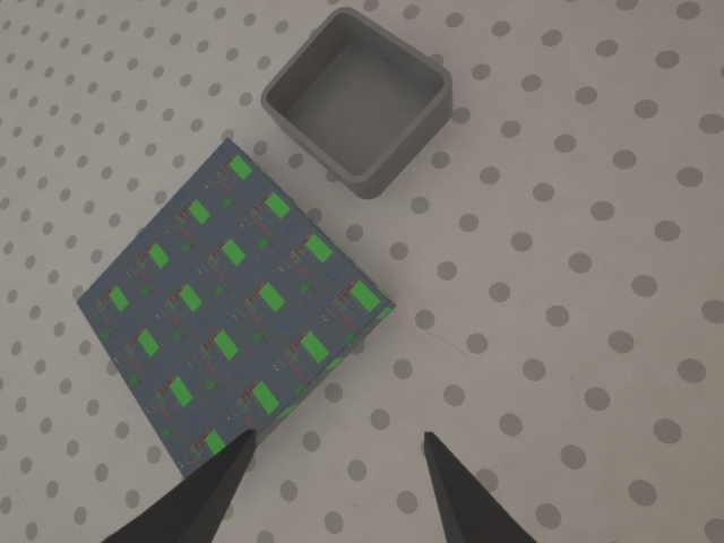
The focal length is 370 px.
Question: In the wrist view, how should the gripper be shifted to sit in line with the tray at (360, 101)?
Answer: Correction is 0.6 centimeters to the right and 20.1 centimeters up.

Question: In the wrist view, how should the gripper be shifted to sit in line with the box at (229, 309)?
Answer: Correction is 9.3 centimeters to the left and 3.1 centimeters up.

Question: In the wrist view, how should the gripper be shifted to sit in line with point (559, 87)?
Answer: Correction is 15.5 centimeters to the right and 19.6 centimeters up.

